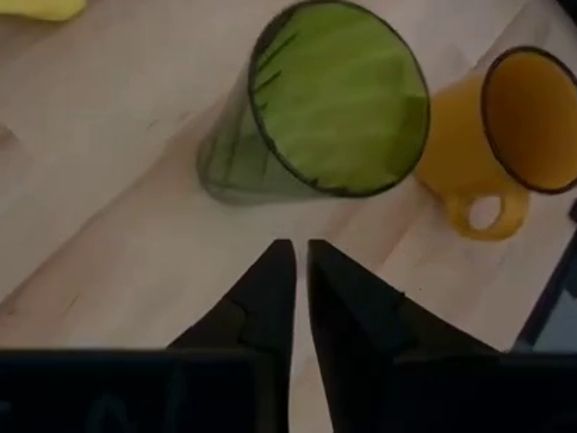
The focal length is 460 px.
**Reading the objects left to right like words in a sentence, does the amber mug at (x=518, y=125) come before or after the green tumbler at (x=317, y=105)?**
After.

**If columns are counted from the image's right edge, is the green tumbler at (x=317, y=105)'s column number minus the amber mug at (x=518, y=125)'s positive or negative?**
Positive.

